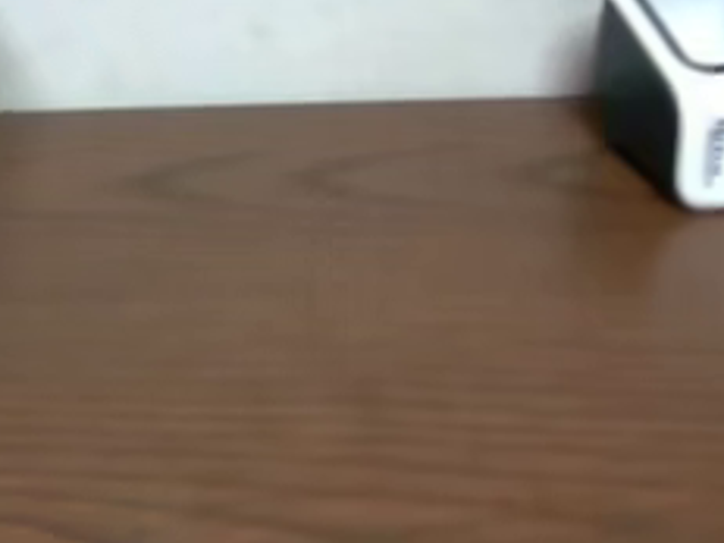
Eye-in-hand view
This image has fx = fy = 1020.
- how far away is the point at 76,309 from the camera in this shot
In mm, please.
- 428 mm
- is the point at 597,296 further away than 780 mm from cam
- no
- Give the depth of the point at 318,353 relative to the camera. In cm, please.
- 41.1 cm
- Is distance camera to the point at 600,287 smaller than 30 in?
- yes
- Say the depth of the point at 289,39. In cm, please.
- 60.4 cm
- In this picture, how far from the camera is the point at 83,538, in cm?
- 32.0 cm
